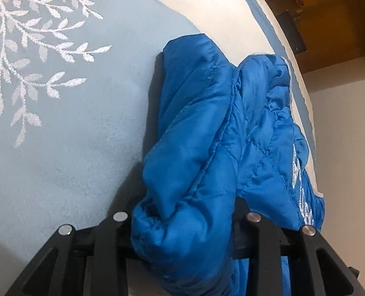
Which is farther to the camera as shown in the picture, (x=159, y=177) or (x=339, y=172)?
(x=339, y=172)

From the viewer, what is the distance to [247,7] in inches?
14.28

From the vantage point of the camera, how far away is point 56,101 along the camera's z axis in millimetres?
100

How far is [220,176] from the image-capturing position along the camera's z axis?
0.085 m

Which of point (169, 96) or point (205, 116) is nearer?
point (205, 116)

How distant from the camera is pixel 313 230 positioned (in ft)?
0.209

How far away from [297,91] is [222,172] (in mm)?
759

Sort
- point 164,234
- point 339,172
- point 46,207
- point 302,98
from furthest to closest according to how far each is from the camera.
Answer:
point 339,172, point 302,98, point 46,207, point 164,234

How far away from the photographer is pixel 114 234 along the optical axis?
7.0 cm

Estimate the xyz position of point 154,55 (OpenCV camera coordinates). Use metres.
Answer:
(-0.027, -0.088, 0.161)

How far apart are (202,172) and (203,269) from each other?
0.147 ft

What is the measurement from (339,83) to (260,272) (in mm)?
2637

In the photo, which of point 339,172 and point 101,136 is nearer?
point 101,136

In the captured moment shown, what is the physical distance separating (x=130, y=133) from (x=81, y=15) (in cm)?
11.5

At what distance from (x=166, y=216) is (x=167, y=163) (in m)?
0.025

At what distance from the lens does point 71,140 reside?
0.106 m

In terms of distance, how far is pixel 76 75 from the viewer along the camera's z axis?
0.366 feet

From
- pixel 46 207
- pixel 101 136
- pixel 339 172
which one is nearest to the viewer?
pixel 46 207

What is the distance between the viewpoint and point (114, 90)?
0.130 metres

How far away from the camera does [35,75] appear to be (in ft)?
0.293

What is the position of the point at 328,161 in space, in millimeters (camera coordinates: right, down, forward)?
(1249, 137, 1235)

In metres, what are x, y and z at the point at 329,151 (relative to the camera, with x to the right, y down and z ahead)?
(1.311, 0.050, 1.285)

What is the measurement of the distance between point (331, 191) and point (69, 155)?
157.2 cm
